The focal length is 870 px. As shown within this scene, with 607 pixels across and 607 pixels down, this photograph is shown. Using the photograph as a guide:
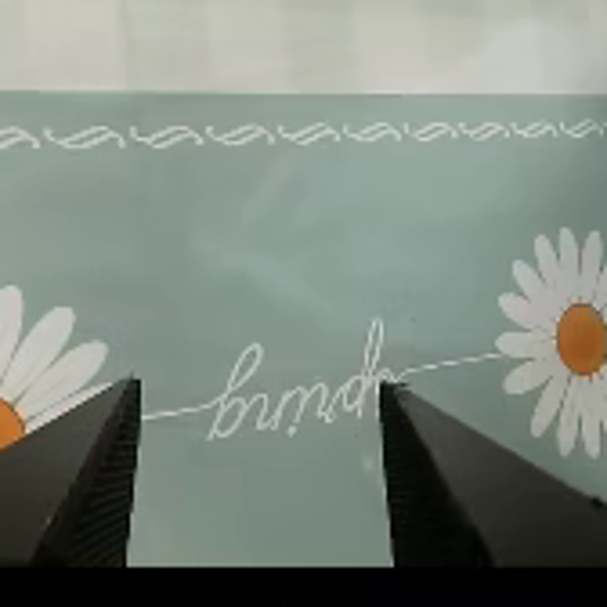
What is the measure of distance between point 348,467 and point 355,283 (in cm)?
8.4

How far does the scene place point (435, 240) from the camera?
0.430 meters

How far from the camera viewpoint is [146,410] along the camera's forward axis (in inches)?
13.84

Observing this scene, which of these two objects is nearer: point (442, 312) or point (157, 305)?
point (157, 305)

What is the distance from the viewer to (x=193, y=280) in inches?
14.39

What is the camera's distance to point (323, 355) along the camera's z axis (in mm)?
394

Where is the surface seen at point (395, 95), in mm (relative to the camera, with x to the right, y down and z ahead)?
(45, -102, 424)

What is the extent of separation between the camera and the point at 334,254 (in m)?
0.401

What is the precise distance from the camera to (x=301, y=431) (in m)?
0.386

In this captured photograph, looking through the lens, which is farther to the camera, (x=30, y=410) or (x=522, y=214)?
(x=522, y=214)

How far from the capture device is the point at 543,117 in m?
0.472

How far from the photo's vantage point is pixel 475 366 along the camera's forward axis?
436 millimetres

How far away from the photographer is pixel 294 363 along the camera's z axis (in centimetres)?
38.7

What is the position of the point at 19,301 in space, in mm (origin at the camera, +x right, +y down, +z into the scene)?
(-108, -1, 328)

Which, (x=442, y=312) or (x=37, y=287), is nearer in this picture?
(x=37, y=287)

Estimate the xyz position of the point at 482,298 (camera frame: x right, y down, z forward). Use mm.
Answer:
(90, -3, 442)

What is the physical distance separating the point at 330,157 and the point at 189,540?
0.595 ft

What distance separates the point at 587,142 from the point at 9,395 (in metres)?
0.338

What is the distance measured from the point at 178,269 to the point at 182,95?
0.075m

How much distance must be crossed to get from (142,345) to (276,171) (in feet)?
0.327

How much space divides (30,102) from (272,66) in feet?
0.367
